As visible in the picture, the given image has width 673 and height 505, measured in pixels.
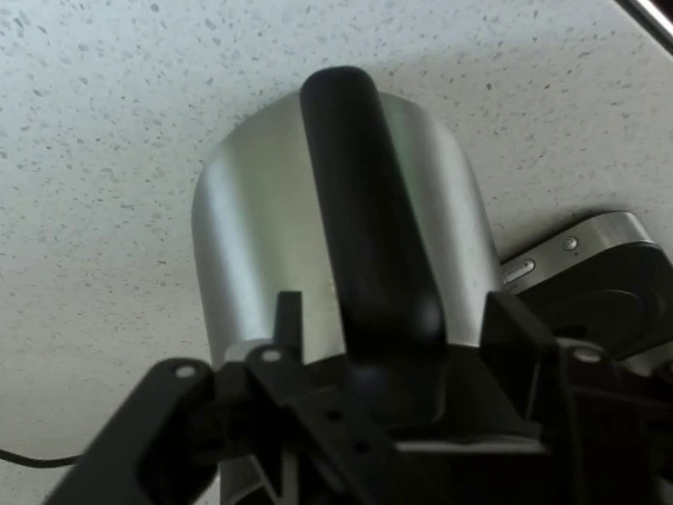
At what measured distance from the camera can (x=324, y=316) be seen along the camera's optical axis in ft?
0.60

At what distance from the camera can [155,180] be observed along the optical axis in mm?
286

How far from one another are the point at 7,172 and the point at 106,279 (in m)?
0.10

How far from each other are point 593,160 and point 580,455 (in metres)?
0.28

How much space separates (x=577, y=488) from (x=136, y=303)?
33.7 cm

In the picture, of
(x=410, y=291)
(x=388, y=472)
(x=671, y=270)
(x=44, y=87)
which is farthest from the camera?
(x=671, y=270)

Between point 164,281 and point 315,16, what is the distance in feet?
0.66

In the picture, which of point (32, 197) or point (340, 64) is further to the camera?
point (32, 197)

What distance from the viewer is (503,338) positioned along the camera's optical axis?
153 mm

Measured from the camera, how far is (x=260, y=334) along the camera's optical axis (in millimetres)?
194

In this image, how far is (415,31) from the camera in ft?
0.81

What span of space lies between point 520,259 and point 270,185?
0.22 metres

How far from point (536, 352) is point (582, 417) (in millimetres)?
37

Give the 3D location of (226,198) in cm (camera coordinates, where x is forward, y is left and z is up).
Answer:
(23.0, 4.8, 2.3)

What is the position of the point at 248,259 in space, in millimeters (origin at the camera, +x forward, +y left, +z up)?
(209, 35, -3)

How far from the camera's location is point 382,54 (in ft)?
0.83

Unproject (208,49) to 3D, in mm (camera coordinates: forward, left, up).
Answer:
(235, 56, 90)

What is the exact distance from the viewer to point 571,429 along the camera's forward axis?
0.10 metres

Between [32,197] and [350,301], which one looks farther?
[32,197]

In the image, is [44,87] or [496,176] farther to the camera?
[496,176]

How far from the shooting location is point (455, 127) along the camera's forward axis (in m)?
0.29

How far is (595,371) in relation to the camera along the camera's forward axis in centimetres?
12.1

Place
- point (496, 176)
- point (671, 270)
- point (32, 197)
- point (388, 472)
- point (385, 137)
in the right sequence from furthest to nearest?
point (671, 270) > point (496, 176) > point (32, 197) > point (385, 137) > point (388, 472)
